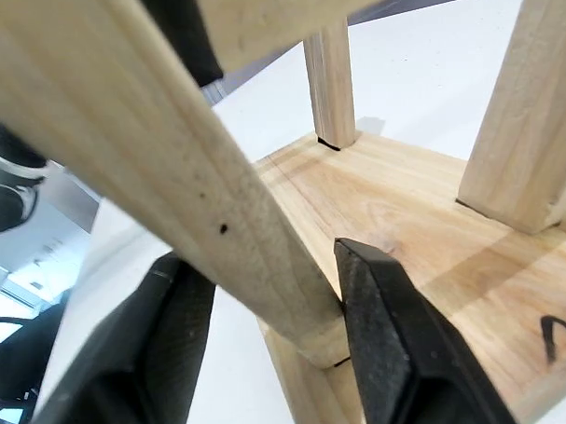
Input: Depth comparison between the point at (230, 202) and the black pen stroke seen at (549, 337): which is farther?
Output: The black pen stroke seen at (549, 337)
